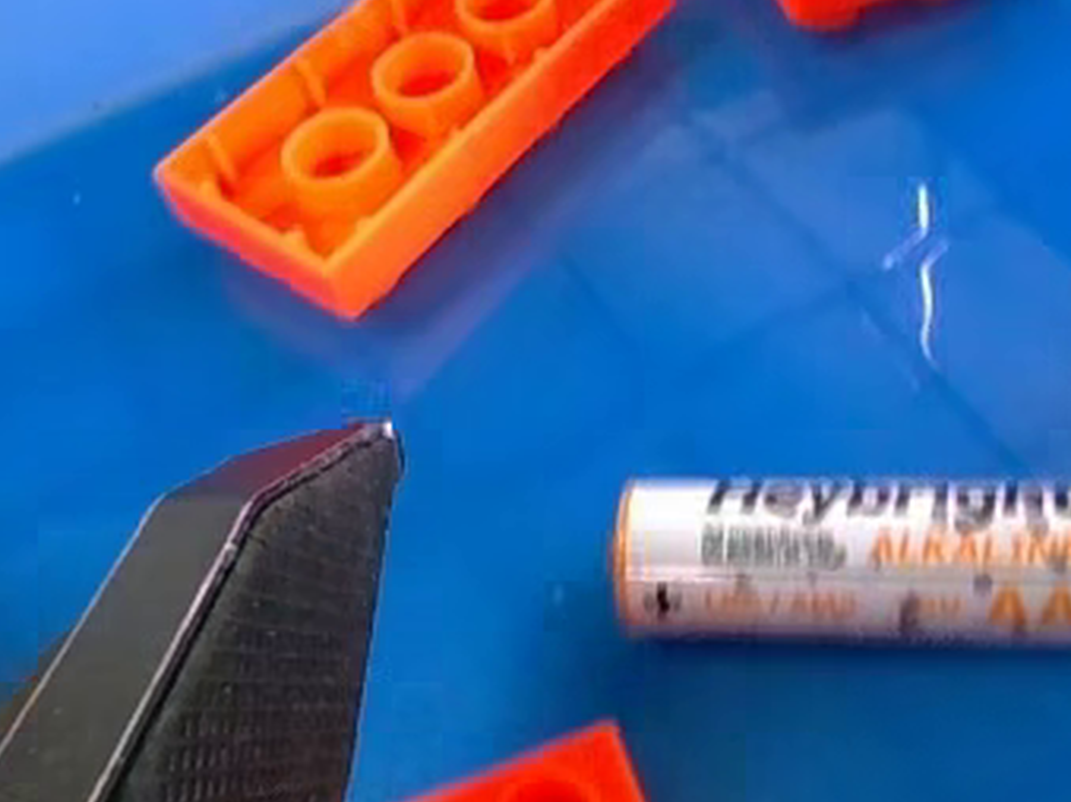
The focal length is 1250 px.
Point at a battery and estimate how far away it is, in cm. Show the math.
Location: (838, 560)
Endpoints: (891, 639), (894, 478)
Size in pixels = √((894 - 891)² + (639 - 478)²) = 161 px
Actual size ≈ 1.5 cm
Distance from the camera = focal length · actual size / size in pixels = 1250 · 1.5 / 161 = 11.6 cm
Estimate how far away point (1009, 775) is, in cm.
11.6
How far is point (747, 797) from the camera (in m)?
0.118
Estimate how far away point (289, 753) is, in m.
0.076
